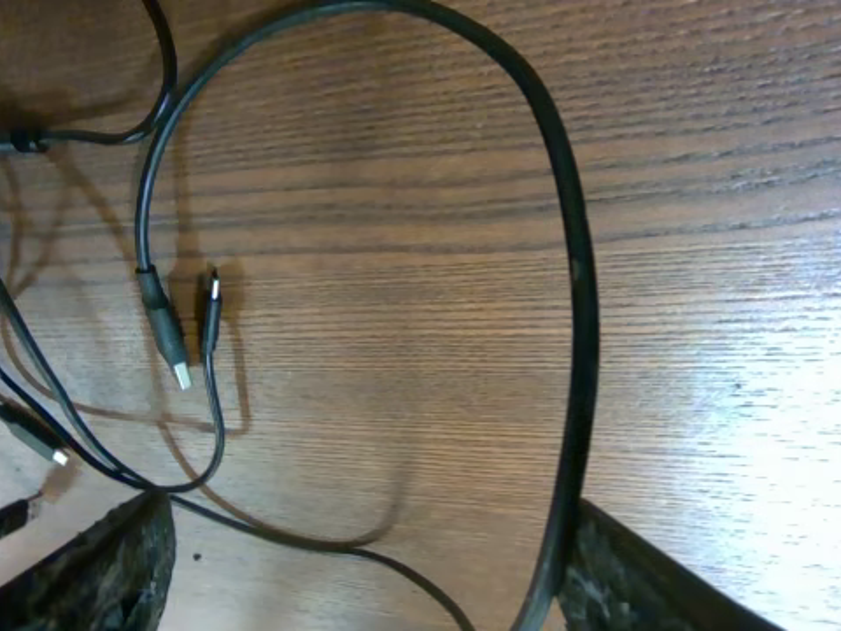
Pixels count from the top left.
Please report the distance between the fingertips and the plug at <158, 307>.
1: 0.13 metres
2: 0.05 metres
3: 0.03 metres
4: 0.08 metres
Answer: 1
